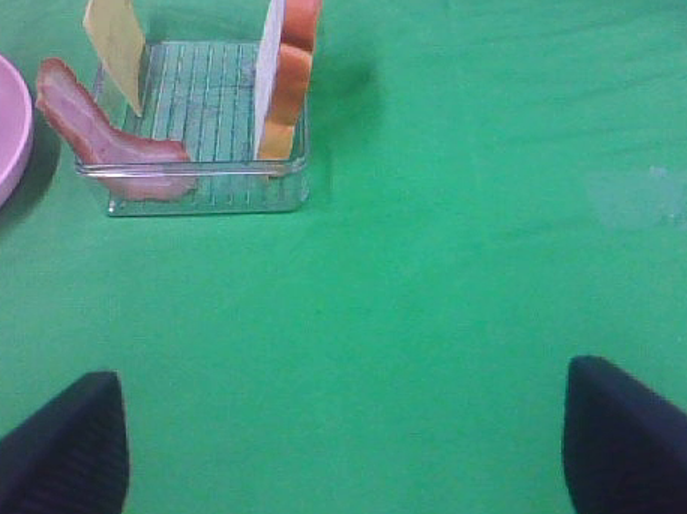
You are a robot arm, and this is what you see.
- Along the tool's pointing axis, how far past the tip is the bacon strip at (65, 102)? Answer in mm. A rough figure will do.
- 317mm ahead.
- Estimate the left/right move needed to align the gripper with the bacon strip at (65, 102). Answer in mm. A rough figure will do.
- 145mm to the left or so.
